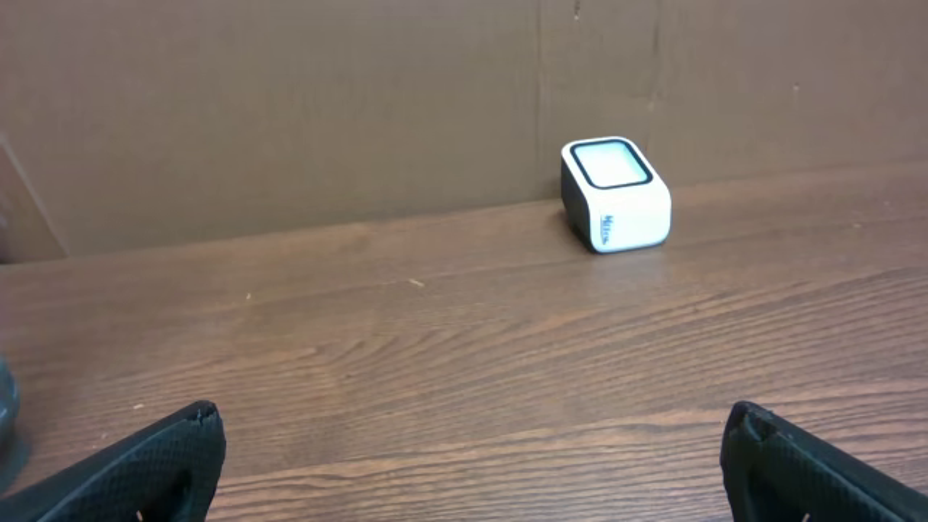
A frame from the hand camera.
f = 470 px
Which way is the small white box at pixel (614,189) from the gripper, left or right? Right, as far as I can tell.
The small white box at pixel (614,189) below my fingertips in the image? No.
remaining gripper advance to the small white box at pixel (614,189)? Close to 15.8 in.
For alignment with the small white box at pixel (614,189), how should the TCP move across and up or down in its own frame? The gripper should go 6.1 in to the right and 2.9 in down.
